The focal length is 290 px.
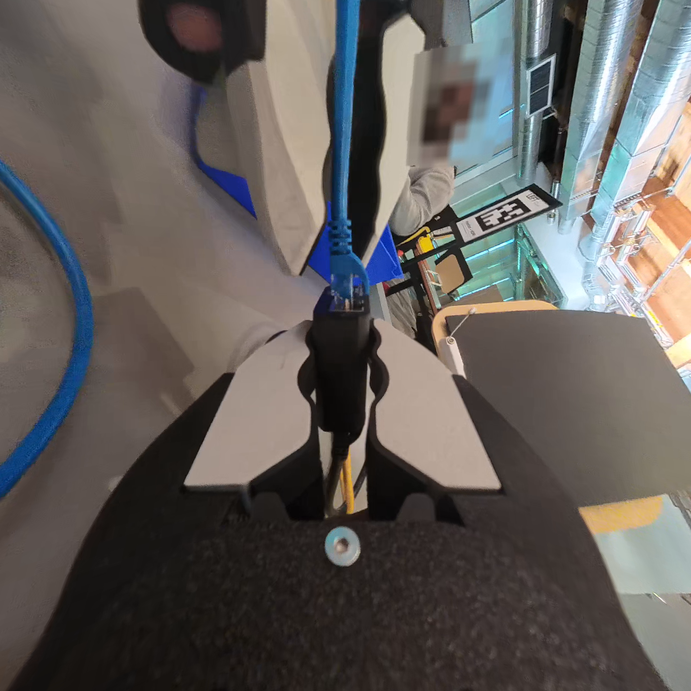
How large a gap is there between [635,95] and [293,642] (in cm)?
435.4

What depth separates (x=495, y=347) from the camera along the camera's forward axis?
0.45m

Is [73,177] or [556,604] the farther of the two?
[73,177]

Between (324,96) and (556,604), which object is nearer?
(556,604)

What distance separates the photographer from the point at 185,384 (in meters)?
0.18

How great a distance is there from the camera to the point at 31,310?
0.406 feet

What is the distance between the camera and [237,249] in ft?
0.87

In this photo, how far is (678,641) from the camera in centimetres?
431.0

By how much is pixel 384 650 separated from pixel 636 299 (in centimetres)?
578.3

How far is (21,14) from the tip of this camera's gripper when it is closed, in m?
0.25

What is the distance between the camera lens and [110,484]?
5.05 inches

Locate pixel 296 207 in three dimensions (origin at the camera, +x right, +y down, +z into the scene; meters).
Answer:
(-0.015, -0.043, 0.089)

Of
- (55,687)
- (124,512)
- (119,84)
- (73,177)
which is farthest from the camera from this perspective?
(119,84)

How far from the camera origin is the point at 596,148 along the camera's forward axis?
3566mm

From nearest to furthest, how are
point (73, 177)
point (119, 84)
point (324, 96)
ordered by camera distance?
point (324, 96) → point (73, 177) → point (119, 84)

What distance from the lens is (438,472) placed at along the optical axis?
0.07 meters

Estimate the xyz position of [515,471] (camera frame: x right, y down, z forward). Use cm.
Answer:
(3.8, 2.8, 6.6)

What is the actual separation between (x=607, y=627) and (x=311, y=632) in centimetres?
4.5

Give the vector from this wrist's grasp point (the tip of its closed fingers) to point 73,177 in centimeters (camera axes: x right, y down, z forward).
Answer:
(-14.7, -8.1, 1.4)

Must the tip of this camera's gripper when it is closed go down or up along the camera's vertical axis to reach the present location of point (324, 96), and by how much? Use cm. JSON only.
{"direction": "up", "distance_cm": 6.3}

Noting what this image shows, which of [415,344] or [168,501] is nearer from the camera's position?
[168,501]

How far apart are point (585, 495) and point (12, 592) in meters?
0.50

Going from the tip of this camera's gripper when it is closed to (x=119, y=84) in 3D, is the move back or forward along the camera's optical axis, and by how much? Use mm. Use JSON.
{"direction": "forward", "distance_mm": 62}

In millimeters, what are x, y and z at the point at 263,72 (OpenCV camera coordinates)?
(-20, -67, 71)

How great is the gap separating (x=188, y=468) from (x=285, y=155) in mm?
84

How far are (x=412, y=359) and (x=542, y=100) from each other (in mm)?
6088

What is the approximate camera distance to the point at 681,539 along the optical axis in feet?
14.80
